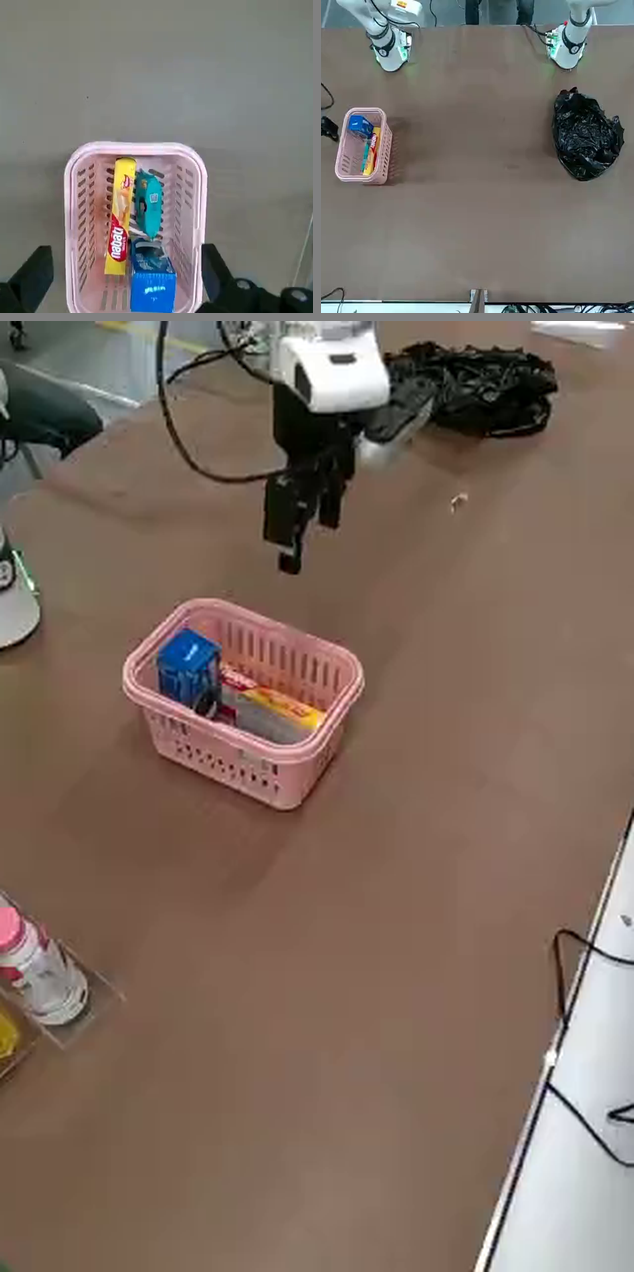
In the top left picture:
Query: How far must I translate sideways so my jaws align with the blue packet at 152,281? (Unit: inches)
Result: 0.8 inches right.
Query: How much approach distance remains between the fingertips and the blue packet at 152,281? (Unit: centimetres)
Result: About 17.1 centimetres.
